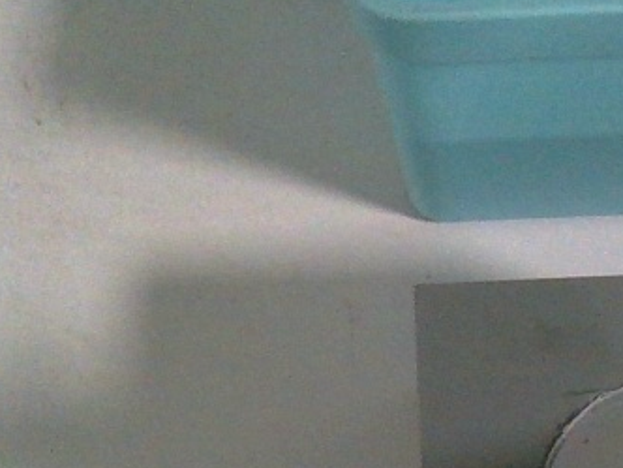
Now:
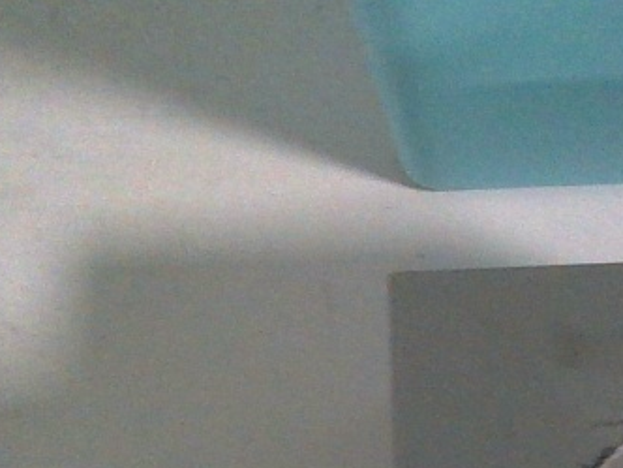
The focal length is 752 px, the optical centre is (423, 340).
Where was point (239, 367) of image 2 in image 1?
[276, 369]
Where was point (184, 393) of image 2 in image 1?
[230, 392]
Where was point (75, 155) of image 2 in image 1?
[135, 191]
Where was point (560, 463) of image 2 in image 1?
[541, 421]
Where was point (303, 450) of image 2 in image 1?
[330, 438]
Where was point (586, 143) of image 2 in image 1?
[564, 184]
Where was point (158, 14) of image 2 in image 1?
[204, 72]
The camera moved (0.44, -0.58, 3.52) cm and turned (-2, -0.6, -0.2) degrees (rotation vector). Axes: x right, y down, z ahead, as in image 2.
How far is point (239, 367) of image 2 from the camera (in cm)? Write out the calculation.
Same point in image 1: (276, 369)
Lens distortion: small
Corrected for the turn = (276, 369) rotated by (2, 0.6, 0.2) degrees = (284, 342)
Parallax in x = 284 - 239 = 45 px
Pixels from centre = 284 - 423 = -139 px
Depth = (focal length · move right - pixels from centre · move ahead) / parallax = (752 · 0.44 - (-139) · 3.52) / 45 = (330.88 - (-489.28)) / 45 = 820.16 / 45 = 18.2 cm
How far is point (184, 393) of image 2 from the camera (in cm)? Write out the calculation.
Same point in image 1: (230, 392)
Lens distortion: small
Corrected for the turn = (230, 392) rotated by (2, 0.6, 0.2) degrees = (239, 365)
Parallax in x = 239 - 184 = 55 px
Pixels from centre = 239 - 423 = -184 px
Depth = (focal length · move right - pixels from centre · move ahead) / parallax = (752 · 0.44 - (-184) · 3.52) / 55 = (330.88 - (-647.68)) / 55 = 978.56 / 55 = 17.8 cm
